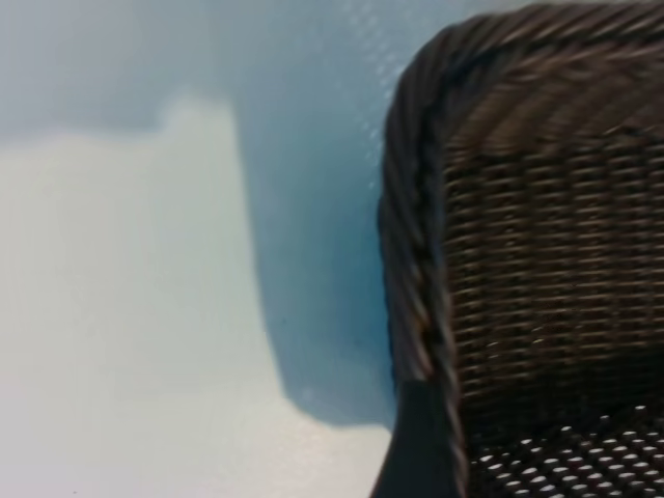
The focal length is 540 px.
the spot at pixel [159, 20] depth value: 6.7 in
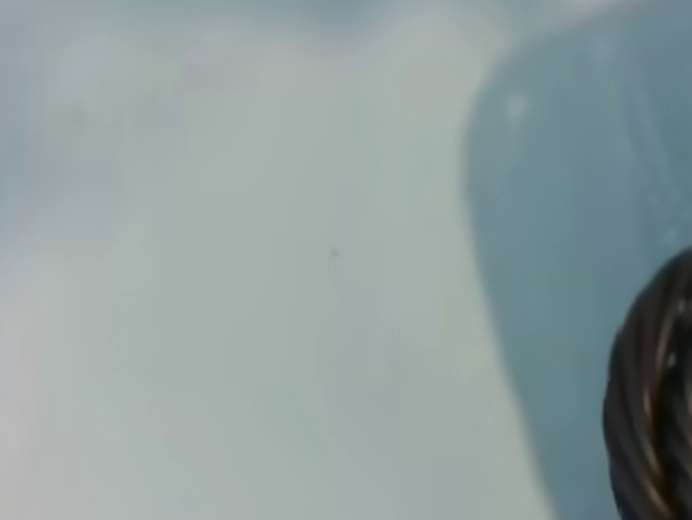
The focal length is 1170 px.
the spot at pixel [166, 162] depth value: 10.8 in
